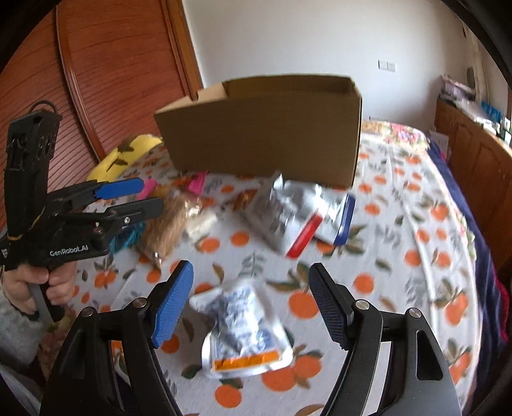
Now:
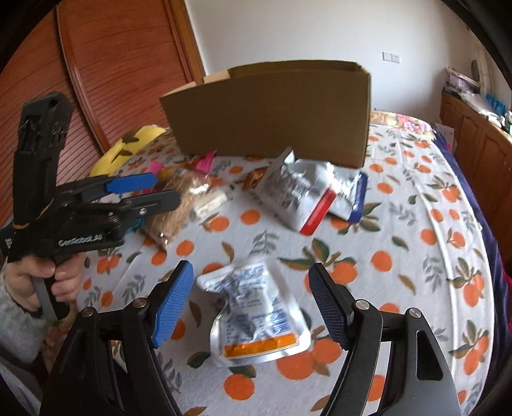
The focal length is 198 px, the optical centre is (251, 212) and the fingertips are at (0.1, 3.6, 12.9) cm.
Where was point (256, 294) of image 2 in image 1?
[243, 315]
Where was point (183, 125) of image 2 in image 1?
[176, 142]
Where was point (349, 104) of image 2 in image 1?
[339, 126]
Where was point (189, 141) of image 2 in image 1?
[182, 158]
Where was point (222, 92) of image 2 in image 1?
[215, 112]
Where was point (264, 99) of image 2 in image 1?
[255, 121]
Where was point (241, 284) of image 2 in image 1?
[230, 305]
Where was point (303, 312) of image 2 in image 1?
[286, 331]
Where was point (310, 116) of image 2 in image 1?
[300, 138]
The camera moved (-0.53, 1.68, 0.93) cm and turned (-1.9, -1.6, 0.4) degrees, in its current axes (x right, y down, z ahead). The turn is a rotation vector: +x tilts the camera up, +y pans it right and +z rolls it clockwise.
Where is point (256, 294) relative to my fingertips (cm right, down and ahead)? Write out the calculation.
In image 1: (243, 315)
Lens distortion: too large to triangulate
Depth ≈ 13.0 cm
Right of the camera ≈ 0.4 cm
Down from the camera ≈ 5.8 cm
Offset = (right, down, depth) - fingertips = (0.4, 5.8, 13.0) - (0.1, 3.6, 12.9) = (0.3, 2.2, 0.1) cm
Between the fingers? no
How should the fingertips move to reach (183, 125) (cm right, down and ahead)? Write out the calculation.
In image 1: (176, 142)
Lens distortion: too large to triangulate
Depth ≈ 28.3 cm
Right of the camera ≈ -10.9 cm
Down from the camera ≈ -13.9 cm
Offset = (right, down, depth) - fingertips = (-10.9, -13.9, 28.3) - (0.1, 3.6, 12.9) = (-11.0, -17.5, 15.4) cm
Between the fingers? no
